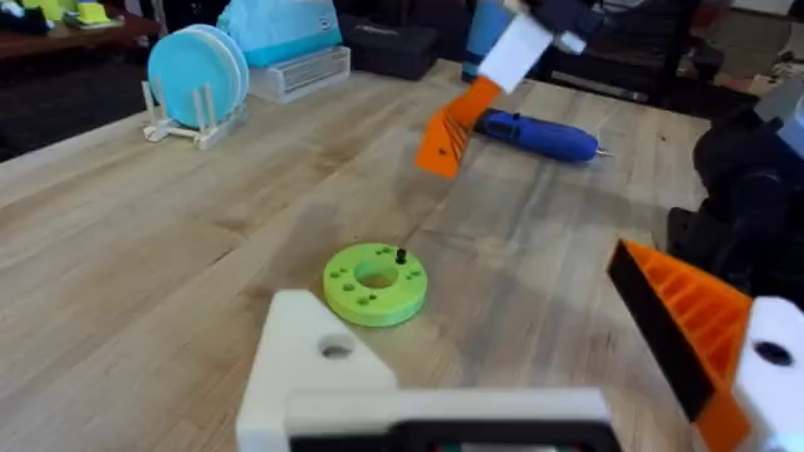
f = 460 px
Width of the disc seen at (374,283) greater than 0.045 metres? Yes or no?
yes
